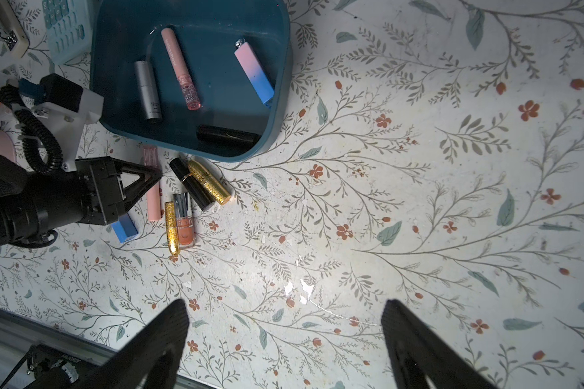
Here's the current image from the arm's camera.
[request] After rotating the image 180 degrees, does the pink-to-blue lipstick at <254, 75> appear to the left of the blue-ended lipstick at <125, 229>?
[reply] yes
[request] If the camera rolled a half turn around its lens axis, which side of the image would the slim gold tube at <171, 229> be on, right or left?
[reply] right
